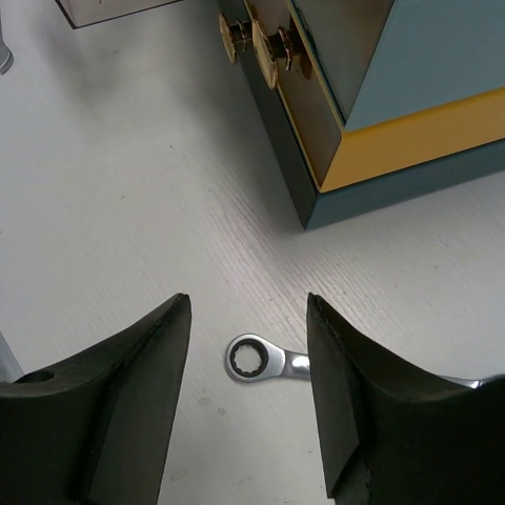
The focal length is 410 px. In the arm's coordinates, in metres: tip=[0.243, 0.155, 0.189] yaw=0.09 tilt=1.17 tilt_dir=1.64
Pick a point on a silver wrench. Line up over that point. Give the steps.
Silver wrench: at (265, 361)
Going straight down, the gripper lands at: (246, 343)
Offset right in the picture ≈ 0.015 m
Offset up in the picture ≈ -0.012 m
Picture right, in the arm's axes = (cos(yaw), sin(yaw)) = (cos(0.09), sin(0.09)) = (0.996, 0.090)
Picture up, in the arm's axes = (-sin(yaw), cos(yaw)) = (-0.090, 0.996)
Move = offset right * picture right + offset up * picture up = 0.015 * (0.996, 0.090) + (-0.012) * (-0.090, 0.996) = (0.016, -0.011) m
Goal = tip + move = (0.243, 0.155) + (0.016, -0.011) = (0.259, 0.144) m
Length of the move = sqrt(0.016^2 + (-0.011)^2) = 0.019 m
Already lined up (within 0.02 m)? 0.019 < 0.02, so yes
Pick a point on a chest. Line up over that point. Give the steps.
Chest: at (453, 64)
Going straight down, the gripper lands at: (246, 343)
Offset right in the picture ≈ 0.082 m
Offset up in the picture ≈ 0.098 m
Picture right, in the arm's axes = (cos(yaw), sin(yaw)) = (cos(0.09), sin(0.09)) = (0.996, 0.090)
Picture up, in the arm's axes = (-sin(yaw), cos(yaw)) = (-0.090, 0.996)
Move = offset right * picture right + offset up * picture up = 0.082 * (0.996, 0.090) + 0.098 * (-0.090, 0.996) = (0.073, 0.105) m
Goal = tip + move = (0.243, 0.155) + (0.073, 0.105) = (0.316, 0.260) m
Length of the move = sqrt(0.073^2 + 0.105^2) = 0.128 m
Already lined up (within 0.02 m)? 0.128 >= 0.02, so no
